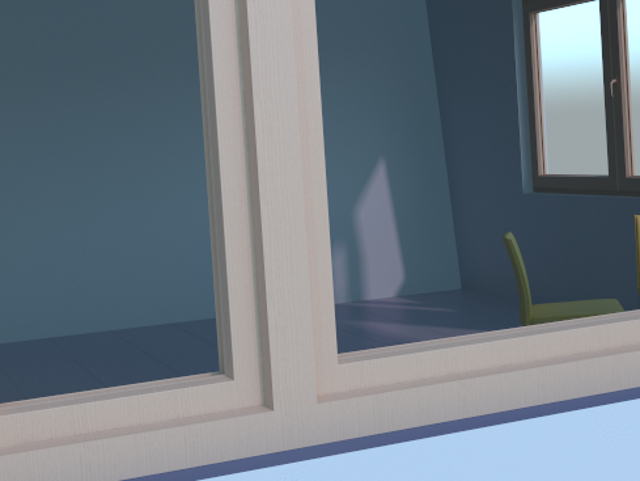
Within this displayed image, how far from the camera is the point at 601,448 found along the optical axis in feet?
6.23

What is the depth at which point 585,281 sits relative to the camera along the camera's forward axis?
6.94m

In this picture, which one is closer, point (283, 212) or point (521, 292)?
point (283, 212)

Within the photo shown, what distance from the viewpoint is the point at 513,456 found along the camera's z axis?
6.03 ft

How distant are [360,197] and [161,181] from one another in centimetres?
142

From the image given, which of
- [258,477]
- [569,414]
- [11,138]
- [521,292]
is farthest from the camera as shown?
[11,138]

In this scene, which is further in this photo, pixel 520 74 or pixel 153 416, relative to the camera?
pixel 520 74

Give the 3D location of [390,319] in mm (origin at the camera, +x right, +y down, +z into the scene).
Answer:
(443, 488, 7279)

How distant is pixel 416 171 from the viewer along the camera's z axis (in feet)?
27.4

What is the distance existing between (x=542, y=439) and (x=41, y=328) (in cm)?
599

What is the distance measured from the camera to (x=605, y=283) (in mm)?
6762

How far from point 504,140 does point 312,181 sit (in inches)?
237

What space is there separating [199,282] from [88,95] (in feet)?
4.67

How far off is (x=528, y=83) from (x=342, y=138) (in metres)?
1.43

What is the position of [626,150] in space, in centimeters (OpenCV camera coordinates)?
(174, -51, 654)

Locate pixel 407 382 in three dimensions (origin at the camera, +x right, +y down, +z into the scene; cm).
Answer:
(14, 22, 186)

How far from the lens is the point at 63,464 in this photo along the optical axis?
1640 mm

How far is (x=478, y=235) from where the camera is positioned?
8.09 meters

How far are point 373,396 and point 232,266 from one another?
1.00 feet

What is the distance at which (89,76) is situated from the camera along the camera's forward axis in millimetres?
7523

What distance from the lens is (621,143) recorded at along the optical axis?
6.56m

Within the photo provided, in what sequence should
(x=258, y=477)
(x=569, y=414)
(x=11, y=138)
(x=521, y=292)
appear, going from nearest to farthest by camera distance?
(x=258, y=477) < (x=569, y=414) < (x=521, y=292) < (x=11, y=138)

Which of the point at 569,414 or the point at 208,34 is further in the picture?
the point at 569,414
